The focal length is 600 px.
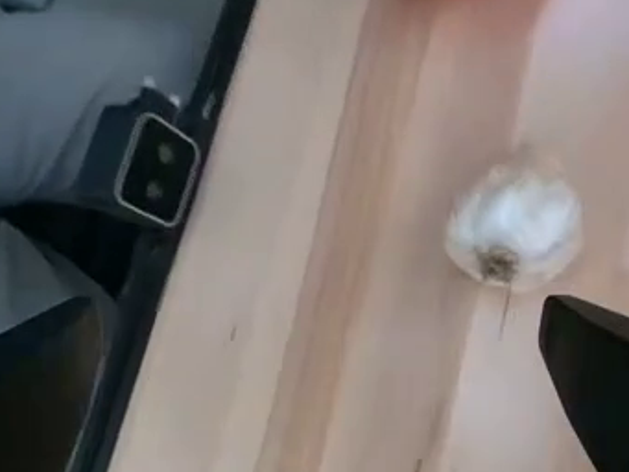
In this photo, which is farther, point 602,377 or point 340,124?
point 340,124

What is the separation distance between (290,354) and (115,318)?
9.6cm

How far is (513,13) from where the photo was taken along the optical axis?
0.263m

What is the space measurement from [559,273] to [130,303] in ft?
0.631

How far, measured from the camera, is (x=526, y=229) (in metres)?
0.195

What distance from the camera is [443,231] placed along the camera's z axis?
9.72 inches

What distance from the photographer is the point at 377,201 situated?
10.26 inches

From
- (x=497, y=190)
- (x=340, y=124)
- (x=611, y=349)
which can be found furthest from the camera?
(x=340, y=124)

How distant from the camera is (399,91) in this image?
0.891 ft

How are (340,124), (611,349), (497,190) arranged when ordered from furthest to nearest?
1. (340,124)
2. (497,190)
3. (611,349)

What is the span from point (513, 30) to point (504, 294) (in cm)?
11.4

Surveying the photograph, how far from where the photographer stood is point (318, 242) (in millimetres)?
265

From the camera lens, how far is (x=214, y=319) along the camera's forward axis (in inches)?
10.70

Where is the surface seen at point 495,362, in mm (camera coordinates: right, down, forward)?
(66, 46, 227)

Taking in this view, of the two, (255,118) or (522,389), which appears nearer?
(522,389)

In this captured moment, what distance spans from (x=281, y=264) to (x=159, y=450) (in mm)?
98

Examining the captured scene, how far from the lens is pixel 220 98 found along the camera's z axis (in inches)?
12.05

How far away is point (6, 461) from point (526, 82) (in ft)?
0.777

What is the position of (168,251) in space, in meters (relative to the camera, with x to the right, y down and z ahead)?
(-0.071, 0.007, 0.288)

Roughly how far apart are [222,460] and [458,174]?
0.155 m

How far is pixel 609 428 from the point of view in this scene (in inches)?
3.66

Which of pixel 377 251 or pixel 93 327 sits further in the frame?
pixel 377 251

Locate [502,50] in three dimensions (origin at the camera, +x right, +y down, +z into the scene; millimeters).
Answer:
(80, -79, 260)
